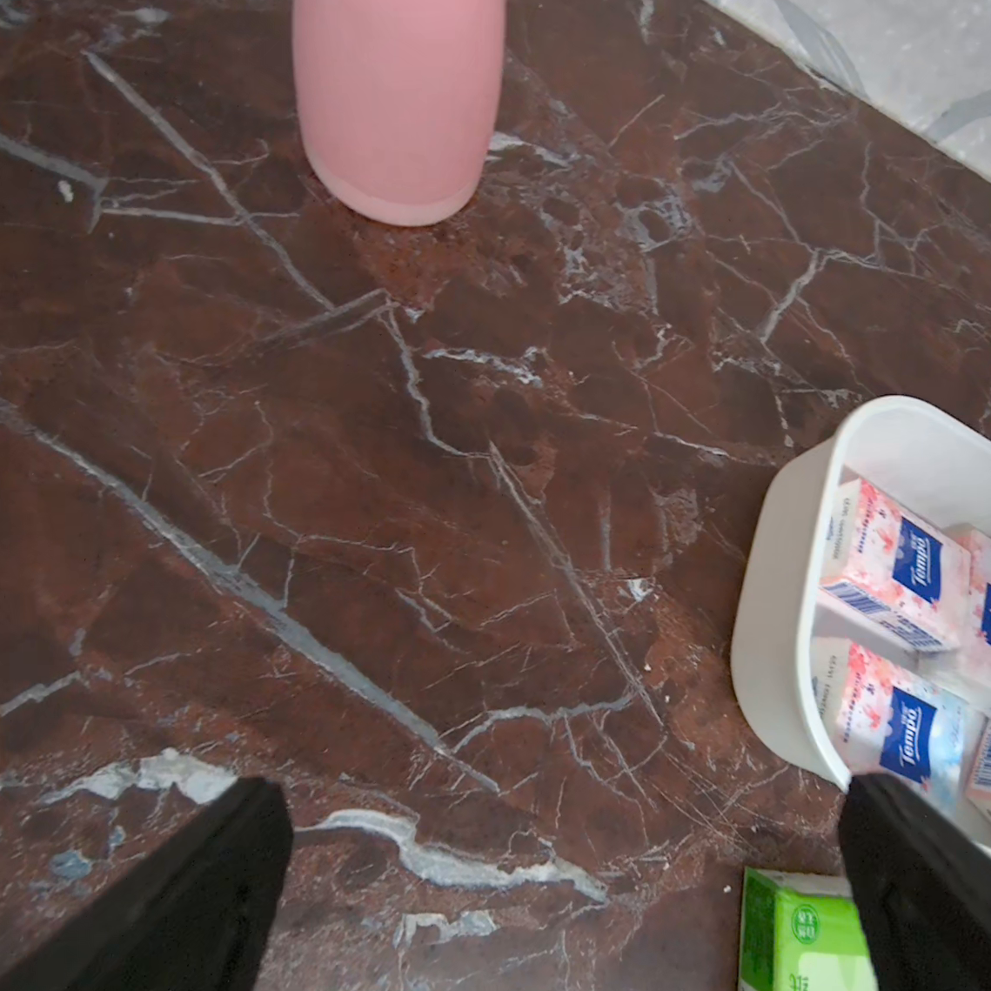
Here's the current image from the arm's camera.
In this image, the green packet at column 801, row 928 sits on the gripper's right.
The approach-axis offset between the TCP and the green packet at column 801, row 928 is 7 centimeters.
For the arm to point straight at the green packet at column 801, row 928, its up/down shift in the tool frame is 16 centimeters down.
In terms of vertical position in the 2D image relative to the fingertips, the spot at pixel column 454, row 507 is further up.
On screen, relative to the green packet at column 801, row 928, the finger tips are higher.
